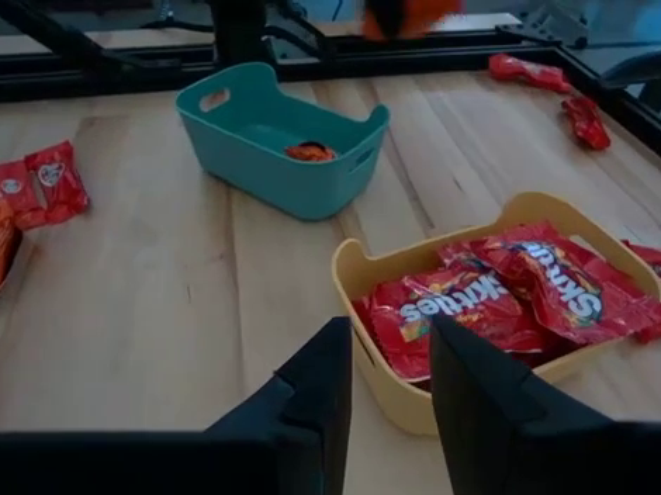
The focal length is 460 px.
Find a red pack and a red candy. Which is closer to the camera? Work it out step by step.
Red pack: at (508, 69), depth ≈ 51.3 cm
Red candy: at (52, 162), depth ≈ 35.1 cm
Depths: 35.1 < 51.3
Closer to the camera: red candy
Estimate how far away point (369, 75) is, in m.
0.521
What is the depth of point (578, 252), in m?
0.237
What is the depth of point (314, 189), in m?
0.315
